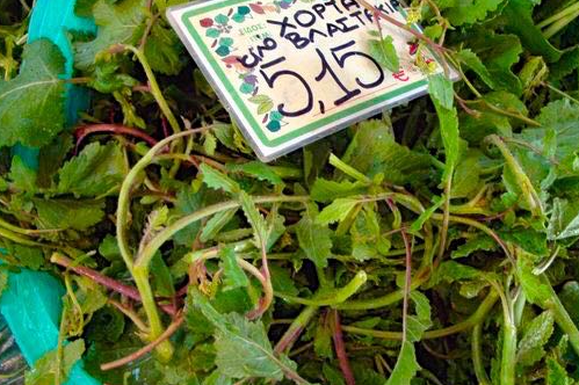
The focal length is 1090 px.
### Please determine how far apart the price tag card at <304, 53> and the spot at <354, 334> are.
The price tag card at <304, 53> and the spot at <354, 334> sit about 163 millimeters from each other.

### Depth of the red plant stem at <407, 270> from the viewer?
The range from the camera to the red plant stem at <407, 270> is 584 millimeters.

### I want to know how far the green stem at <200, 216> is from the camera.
The depth of the green stem at <200, 216> is 559 millimeters.

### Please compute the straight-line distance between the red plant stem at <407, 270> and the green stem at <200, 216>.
The green stem at <200, 216> lies at a distance from the red plant stem at <407, 270> of about 114 millimeters.

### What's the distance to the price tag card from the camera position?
Seen from the camera, the price tag card lies at a depth of 629 millimeters.

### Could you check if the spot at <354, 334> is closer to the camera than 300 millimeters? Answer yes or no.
No.

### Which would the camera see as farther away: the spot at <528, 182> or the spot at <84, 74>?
For the spot at <528, 182> versus the spot at <84, 74>, the deeper object is the spot at <84, 74>.

